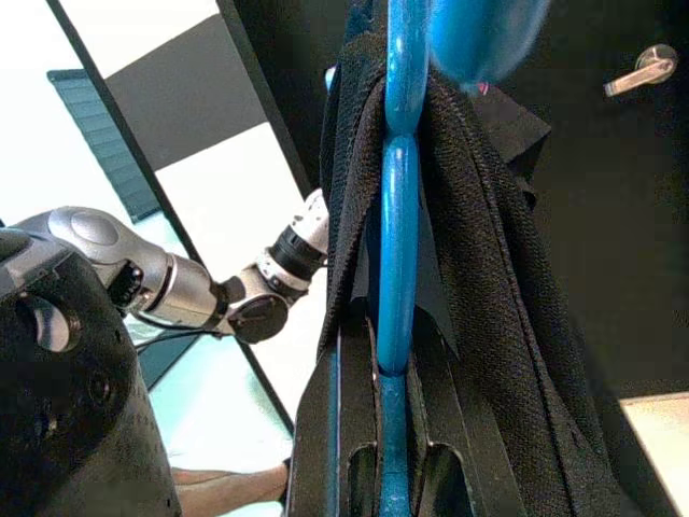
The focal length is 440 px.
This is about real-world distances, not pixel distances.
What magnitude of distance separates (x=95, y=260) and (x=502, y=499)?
343 mm

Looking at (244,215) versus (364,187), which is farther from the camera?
(244,215)

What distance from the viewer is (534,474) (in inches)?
3.01

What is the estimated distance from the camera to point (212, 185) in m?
0.97

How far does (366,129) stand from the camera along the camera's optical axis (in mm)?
77

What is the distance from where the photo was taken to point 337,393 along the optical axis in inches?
2.83

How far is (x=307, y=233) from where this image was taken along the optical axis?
0.45 m

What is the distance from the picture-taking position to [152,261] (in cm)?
38.0

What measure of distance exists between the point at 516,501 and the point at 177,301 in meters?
0.39

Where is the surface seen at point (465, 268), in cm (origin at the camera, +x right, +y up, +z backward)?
(2.4, -0.3, -8.4)

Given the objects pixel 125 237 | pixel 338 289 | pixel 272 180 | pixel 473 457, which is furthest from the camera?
pixel 272 180

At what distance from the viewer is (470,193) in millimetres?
81

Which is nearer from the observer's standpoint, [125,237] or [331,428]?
[331,428]

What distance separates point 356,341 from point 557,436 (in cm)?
3.9

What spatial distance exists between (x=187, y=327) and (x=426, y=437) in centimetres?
40.5

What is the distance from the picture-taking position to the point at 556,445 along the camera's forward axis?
77mm

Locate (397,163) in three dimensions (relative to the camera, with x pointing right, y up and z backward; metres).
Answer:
(0.009, 0.015, -0.074)

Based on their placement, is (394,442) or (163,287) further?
(163,287)

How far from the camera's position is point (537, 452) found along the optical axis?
0.08 meters

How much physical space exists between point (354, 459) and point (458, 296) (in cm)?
3.8

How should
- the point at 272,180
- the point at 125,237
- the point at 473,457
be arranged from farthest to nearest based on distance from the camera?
the point at 272,180 > the point at 125,237 > the point at 473,457

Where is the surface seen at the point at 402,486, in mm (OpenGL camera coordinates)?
(9, -38, -69)
